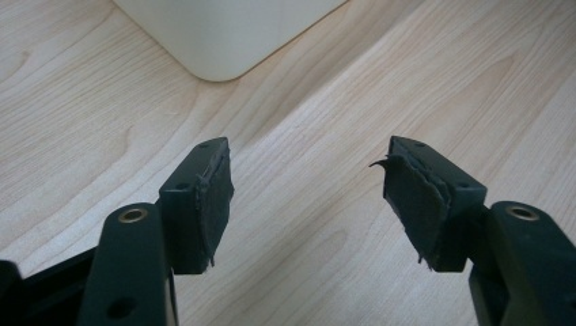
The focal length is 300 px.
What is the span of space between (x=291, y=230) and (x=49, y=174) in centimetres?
13.8

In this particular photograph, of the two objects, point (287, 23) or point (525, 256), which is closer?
point (525, 256)

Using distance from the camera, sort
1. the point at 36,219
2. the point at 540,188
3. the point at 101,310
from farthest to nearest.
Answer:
the point at 540,188 → the point at 36,219 → the point at 101,310

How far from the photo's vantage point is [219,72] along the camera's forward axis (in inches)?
7.18

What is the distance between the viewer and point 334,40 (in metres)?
0.217

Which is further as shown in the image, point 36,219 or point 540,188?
point 540,188

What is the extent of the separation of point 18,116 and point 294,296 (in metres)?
0.192

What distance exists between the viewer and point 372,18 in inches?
9.01

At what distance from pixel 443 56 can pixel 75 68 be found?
0.843 feet

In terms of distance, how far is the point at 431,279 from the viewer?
15.2 cm

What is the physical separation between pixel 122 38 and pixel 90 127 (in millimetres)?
72

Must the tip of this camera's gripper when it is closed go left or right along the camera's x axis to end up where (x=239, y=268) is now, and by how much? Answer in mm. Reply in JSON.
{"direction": "left", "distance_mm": 34}

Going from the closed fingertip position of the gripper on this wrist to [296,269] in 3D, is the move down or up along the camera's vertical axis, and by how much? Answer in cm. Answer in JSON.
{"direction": "down", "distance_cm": 4.7}

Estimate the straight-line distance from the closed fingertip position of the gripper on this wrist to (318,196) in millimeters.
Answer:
55

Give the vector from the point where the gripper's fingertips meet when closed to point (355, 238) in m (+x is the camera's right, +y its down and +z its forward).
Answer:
(0.026, 0.033, 0.045)

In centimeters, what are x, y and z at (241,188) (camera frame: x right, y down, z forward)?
(-2.6, 1.4, 16.6)

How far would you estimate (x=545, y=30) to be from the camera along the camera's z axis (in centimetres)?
23.6

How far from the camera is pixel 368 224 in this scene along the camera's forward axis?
6.37 inches

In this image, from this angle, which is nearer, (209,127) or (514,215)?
(514,215)

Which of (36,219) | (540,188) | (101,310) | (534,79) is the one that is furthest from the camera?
(534,79)

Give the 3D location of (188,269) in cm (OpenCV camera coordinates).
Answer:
(-2.7, 2.9, 8.0)

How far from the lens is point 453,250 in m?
0.077

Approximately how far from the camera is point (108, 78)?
0.625ft

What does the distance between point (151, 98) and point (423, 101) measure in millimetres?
179

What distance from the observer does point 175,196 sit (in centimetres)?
7.3

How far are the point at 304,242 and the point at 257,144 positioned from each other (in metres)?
0.064

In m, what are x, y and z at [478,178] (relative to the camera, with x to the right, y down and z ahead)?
(0.115, 0.009, 0.177)
